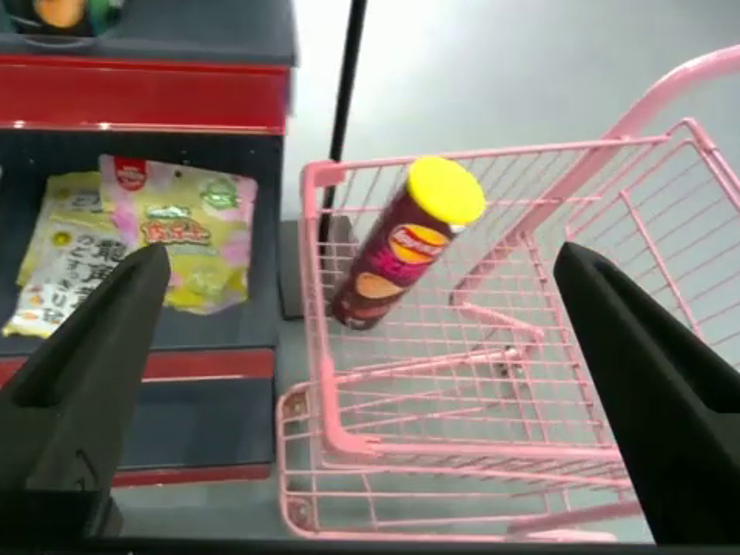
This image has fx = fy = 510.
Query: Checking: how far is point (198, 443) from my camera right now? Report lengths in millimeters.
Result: Around 926 millimeters.
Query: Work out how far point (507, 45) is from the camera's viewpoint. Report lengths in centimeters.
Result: Around 208 centimeters.
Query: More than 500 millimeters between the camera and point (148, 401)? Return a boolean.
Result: True
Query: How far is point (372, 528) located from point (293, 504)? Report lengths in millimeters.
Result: Around 162 millimeters.
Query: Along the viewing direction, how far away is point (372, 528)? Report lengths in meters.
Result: Around 0.99 meters.
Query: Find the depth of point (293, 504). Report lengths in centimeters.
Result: Around 94 centimeters.
